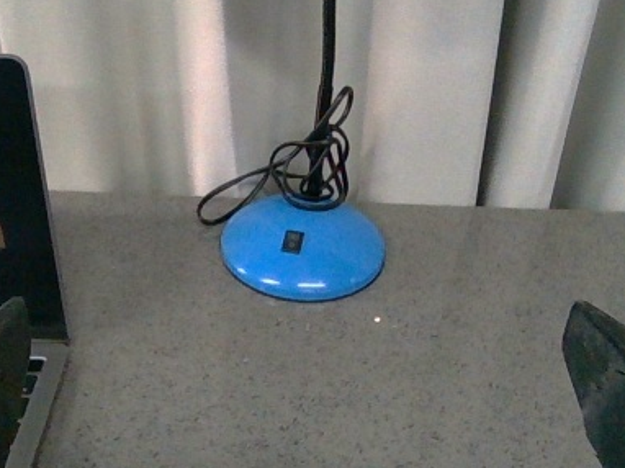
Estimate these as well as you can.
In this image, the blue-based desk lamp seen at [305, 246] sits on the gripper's right.
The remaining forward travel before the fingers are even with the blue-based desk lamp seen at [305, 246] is 34.9 cm.
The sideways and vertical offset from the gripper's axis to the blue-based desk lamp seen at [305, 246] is 5.0 cm to the right and 24.5 cm down.
